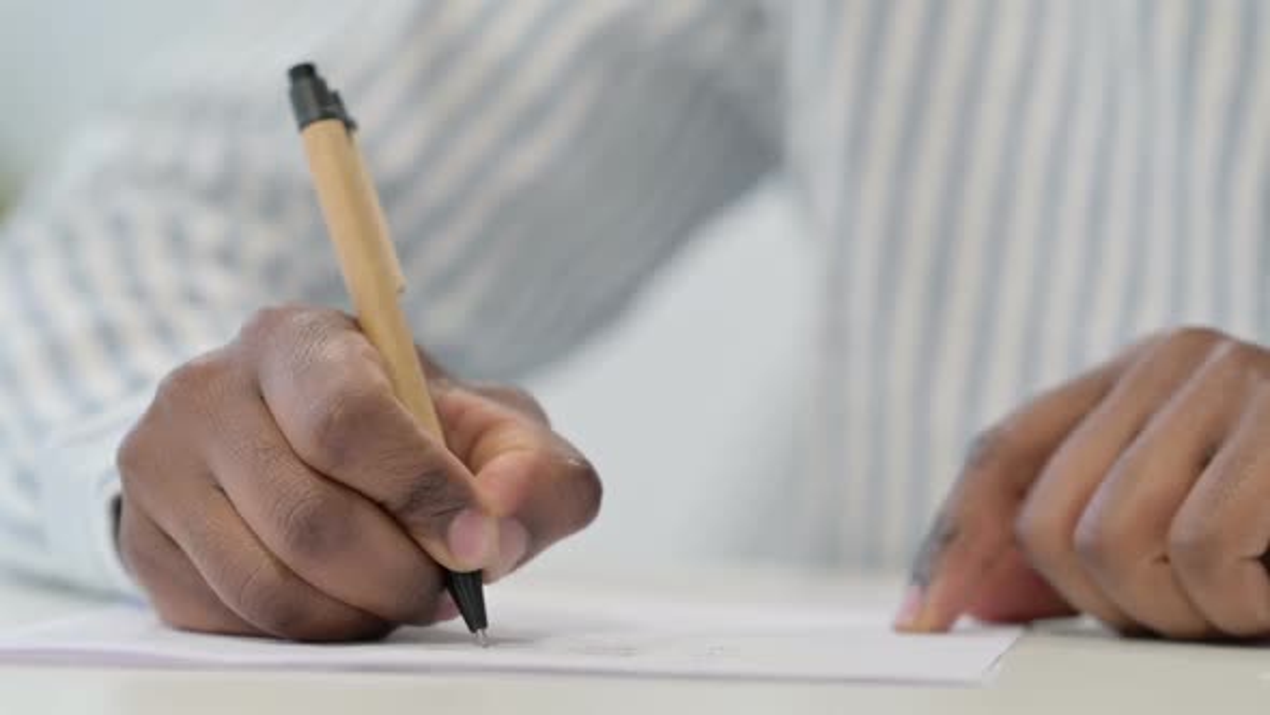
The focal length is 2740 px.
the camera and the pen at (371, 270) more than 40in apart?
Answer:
no
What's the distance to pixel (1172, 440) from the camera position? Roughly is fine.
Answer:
63cm
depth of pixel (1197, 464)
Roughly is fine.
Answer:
63cm
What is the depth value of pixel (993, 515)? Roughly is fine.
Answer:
67cm
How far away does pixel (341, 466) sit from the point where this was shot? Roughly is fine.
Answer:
57cm
